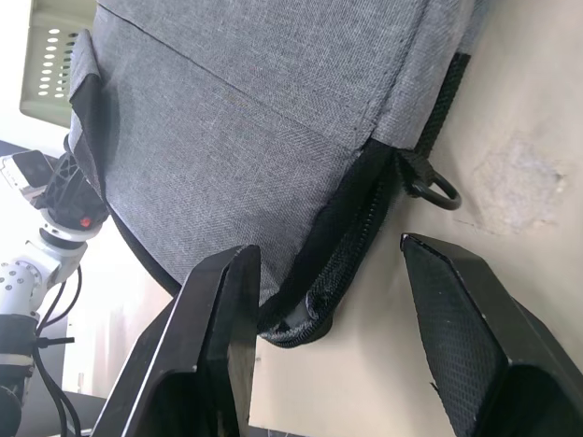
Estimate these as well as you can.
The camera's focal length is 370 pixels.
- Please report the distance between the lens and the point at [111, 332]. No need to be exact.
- 38 cm.
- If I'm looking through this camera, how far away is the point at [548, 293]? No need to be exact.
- 8 cm.
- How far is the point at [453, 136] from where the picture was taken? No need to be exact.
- 10 cm.
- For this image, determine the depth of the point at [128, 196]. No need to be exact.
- 16 cm.
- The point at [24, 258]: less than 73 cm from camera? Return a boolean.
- True
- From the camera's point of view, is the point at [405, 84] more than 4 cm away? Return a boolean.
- True
